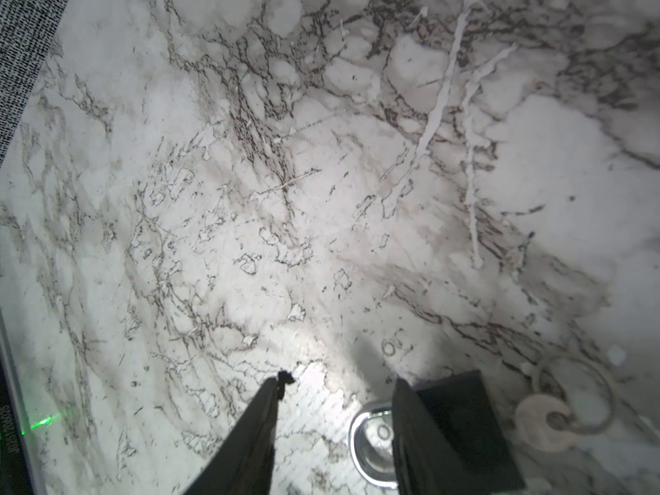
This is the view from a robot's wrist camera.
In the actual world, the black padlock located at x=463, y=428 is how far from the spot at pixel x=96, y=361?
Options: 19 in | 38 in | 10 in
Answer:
10 in
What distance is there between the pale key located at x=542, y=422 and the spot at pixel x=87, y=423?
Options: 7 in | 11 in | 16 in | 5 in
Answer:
11 in
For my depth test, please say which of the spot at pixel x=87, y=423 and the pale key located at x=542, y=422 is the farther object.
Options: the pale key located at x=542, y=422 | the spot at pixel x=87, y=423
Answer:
the spot at pixel x=87, y=423
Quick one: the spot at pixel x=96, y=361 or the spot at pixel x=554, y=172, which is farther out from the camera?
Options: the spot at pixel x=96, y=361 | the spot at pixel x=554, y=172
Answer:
the spot at pixel x=96, y=361
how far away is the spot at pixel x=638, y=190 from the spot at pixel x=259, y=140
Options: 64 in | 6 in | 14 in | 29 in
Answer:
6 in
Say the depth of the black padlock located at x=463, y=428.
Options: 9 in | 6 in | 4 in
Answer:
4 in
